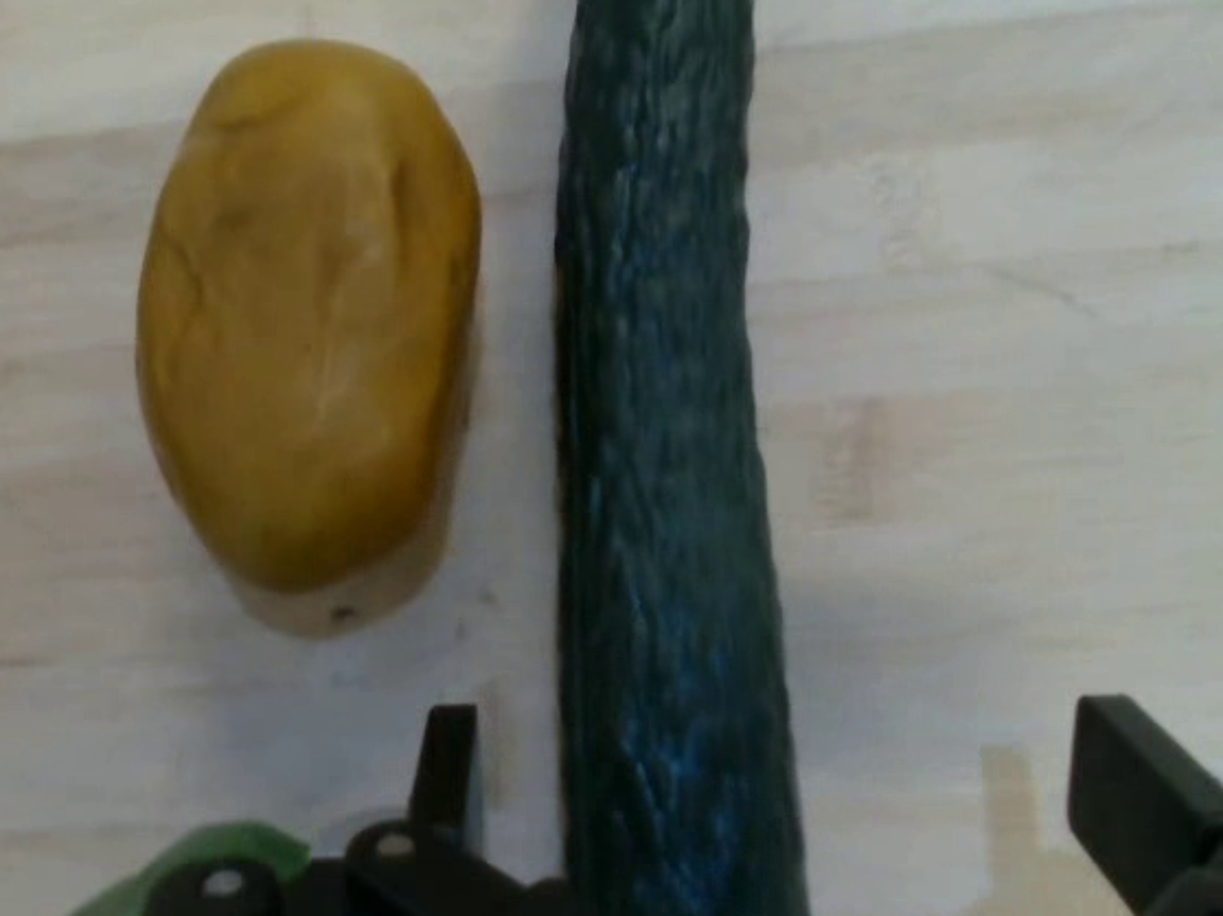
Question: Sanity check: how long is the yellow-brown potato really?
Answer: 9.0 cm

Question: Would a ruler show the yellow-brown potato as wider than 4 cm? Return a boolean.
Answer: True

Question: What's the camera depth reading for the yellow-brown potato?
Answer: 20.4 cm

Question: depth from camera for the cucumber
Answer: 21.0 cm

